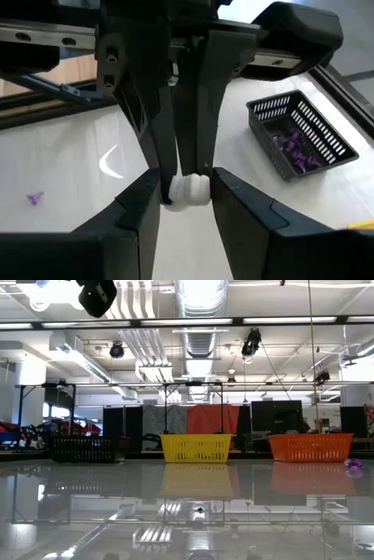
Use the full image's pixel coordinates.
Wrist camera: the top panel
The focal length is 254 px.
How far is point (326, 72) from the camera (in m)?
0.547
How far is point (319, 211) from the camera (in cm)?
37.9
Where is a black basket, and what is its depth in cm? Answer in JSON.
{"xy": [298, 135], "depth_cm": 45.6}
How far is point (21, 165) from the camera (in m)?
0.429
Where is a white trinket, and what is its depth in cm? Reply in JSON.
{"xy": [188, 190], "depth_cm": 10.2}
